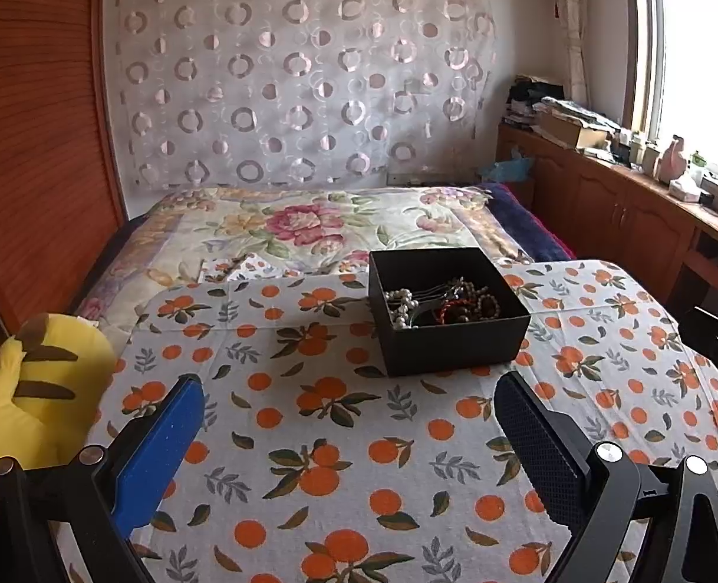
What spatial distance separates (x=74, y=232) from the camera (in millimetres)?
820

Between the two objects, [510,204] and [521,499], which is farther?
[510,204]

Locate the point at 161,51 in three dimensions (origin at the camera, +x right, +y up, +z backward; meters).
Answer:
(-1.123, 1.357, -1.498)

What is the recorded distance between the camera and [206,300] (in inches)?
15.80

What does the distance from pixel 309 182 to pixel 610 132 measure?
1787 mm

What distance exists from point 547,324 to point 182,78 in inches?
84.65

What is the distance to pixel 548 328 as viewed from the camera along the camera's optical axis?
364 mm

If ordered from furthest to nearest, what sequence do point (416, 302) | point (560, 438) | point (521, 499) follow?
point (416, 302)
point (521, 499)
point (560, 438)

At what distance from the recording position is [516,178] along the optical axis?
1.831 meters

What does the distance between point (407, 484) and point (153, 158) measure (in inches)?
89.38

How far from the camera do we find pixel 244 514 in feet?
0.669

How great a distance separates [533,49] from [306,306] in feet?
8.074

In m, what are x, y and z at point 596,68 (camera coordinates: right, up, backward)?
(1.443, 1.313, -1.510)

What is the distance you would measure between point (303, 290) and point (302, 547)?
28.7 centimetres

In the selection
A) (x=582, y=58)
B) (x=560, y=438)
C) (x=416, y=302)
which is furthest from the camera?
(x=582, y=58)

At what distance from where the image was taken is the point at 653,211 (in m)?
1.074

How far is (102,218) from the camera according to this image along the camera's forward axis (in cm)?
98.9

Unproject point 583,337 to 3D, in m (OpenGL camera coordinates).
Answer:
(0.252, -0.054, -0.350)

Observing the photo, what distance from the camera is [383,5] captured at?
5.169 ft

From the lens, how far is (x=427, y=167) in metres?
2.169

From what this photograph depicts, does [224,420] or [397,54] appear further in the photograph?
[397,54]

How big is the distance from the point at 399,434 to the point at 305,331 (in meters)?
0.148

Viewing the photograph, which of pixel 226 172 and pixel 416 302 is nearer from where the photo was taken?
pixel 416 302
